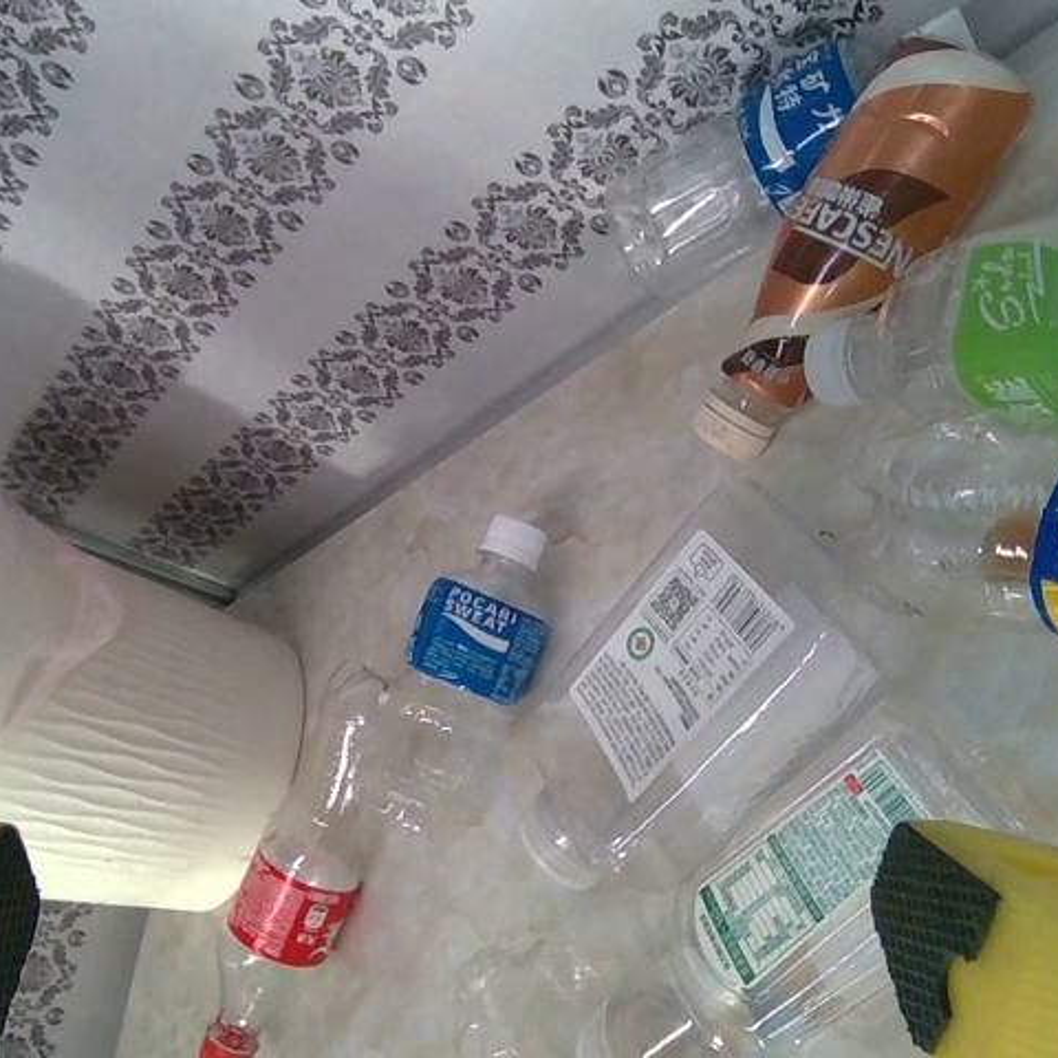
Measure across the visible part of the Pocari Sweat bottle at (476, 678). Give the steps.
Physical size ~ 6.2 cm
Edges: (406, 651), (523, 697)
Size in the image = sqrt((523 - 406)**2 + (697 - 651)**2) = 126 px
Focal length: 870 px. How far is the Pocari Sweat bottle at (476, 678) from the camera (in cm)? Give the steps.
Depth = focal length * physical size / size in the image = 870 * 6.2 / 126 = 42.8 cm
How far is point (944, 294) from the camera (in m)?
0.27
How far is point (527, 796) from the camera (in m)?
0.42
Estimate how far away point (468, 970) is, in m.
0.41
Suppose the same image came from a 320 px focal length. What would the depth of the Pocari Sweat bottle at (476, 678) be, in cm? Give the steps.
Depth = focal length * physical size / size in the image = 320 * 6.2 / 126 = 15.7 cm
